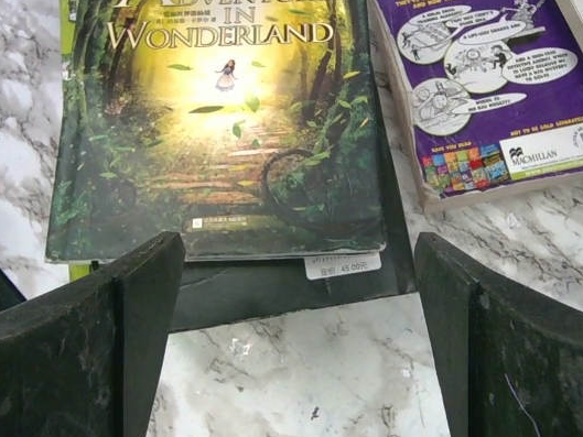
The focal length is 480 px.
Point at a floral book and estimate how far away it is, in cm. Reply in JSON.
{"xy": [218, 149], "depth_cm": 22.3}
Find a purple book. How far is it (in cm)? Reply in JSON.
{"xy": [497, 96], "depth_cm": 32.1}
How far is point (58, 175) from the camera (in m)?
0.221
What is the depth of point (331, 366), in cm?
31.9
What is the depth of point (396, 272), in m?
0.222
